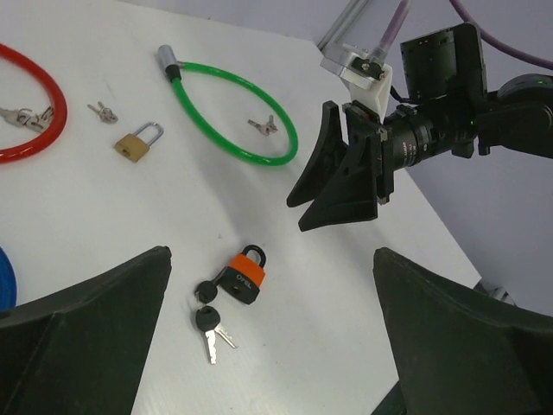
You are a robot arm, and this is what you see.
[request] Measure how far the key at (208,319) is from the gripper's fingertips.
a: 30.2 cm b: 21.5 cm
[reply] b
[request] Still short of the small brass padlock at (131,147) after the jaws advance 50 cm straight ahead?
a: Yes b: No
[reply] b
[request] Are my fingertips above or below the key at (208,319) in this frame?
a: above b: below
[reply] a
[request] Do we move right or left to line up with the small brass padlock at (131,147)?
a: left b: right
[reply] a
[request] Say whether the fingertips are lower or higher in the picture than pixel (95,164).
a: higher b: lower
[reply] b
